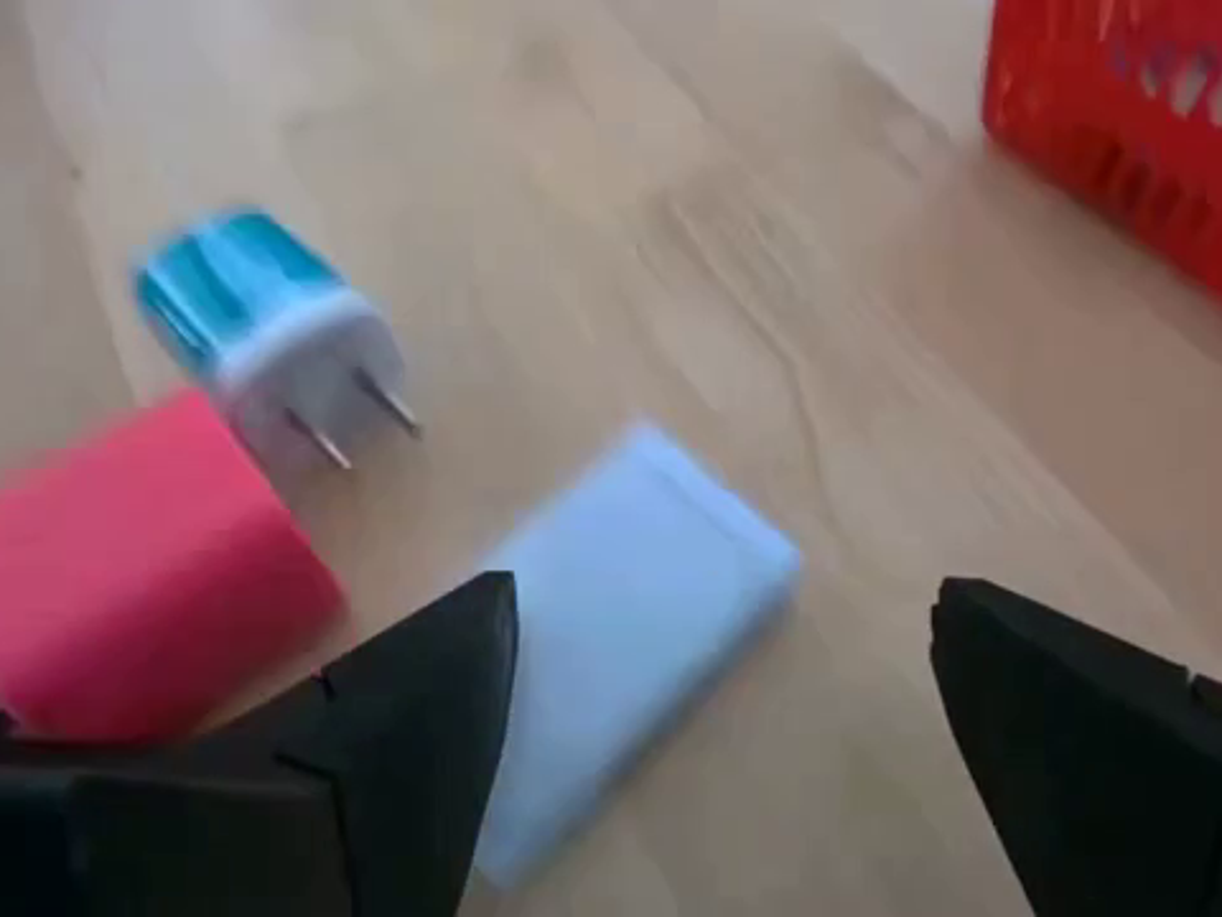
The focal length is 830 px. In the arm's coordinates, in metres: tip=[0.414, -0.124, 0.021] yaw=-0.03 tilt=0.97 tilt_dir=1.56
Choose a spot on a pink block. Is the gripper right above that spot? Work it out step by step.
Pink block: pixel (131, 576)
Going straight down, the gripper lands at: (716, 635)
Offset right in the picture ≈ -0.072 m
Offset up in the picture ≈ -0.002 m
Picture right, in the arm's axes = (cos(yaw), sin(yaw)) = (cos(-0.03), sin(-0.03)) = (1.000, -0.030)
Picture up, in the arm's axes = (-sin(yaw), cos(yaw)) = (0.030, 1.000)
Move = offset right × picture right + offset up × picture up = -0.072 × (1.000, -0.030) + (-0.002) × (0.030, 1.000) = (-0.072, 0.000) m
Target = tip + move = (0.414, -0.124) + (-0.072, 0.000) = (0.342, -0.124) m
Length of the move = √((-0.072)² + 0.000²) = 0.072 m
Lined up (within 0.02 m)? 0.072 ≥ 0.02, so no
